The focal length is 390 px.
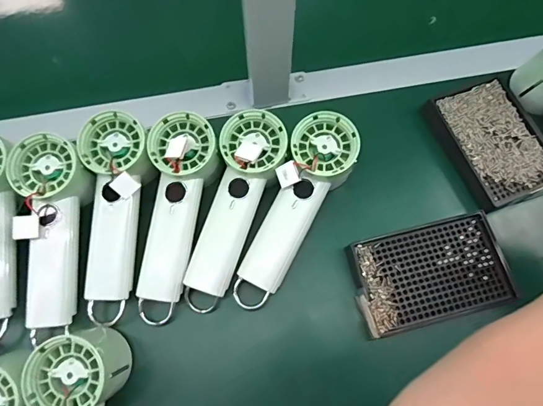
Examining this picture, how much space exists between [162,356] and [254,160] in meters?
0.206

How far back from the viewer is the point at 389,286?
1.211ft

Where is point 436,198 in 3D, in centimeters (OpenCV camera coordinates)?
(17.9, -0.4, 42.5)

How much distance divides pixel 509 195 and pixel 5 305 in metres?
0.501

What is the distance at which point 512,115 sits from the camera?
0.426m

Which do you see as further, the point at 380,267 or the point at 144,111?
the point at 144,111

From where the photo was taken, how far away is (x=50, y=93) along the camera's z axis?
2.822 ft

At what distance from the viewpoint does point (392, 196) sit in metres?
0.436

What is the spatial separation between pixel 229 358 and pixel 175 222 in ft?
0.483

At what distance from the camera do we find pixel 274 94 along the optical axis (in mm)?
432

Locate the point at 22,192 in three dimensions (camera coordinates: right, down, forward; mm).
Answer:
(-231, -10, 362)

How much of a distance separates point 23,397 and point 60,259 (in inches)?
4.64

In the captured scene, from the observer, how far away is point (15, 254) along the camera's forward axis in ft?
1.231

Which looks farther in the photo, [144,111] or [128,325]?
[144,111]

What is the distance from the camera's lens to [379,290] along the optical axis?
1.198 feet

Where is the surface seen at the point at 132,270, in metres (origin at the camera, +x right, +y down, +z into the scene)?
(-0.133, 0.065, 0.374)

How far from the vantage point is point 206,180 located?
15.89 inches

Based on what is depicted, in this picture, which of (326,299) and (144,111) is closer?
(326,299)

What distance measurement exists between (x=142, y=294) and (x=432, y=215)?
30.7cm

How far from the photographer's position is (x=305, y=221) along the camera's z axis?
373 mm

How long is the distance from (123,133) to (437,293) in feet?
1.113
